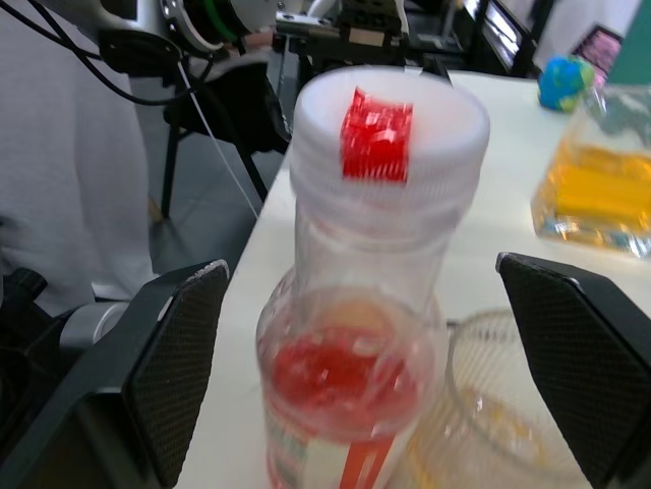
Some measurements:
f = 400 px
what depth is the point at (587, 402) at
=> 70 millimetres.
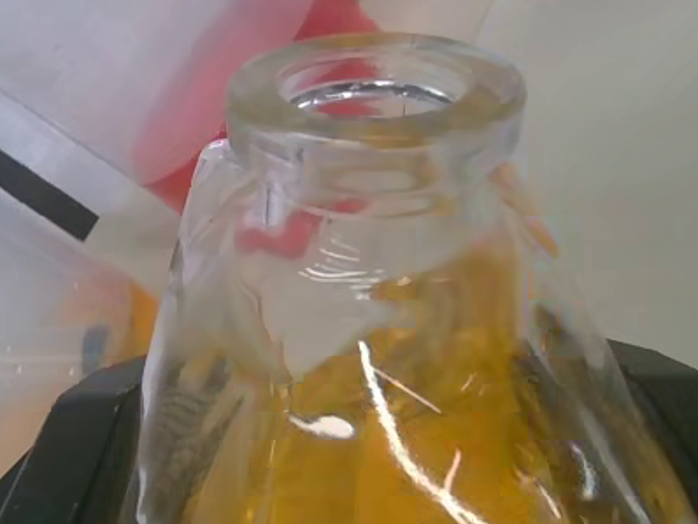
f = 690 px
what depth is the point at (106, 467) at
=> 63 millimetres.
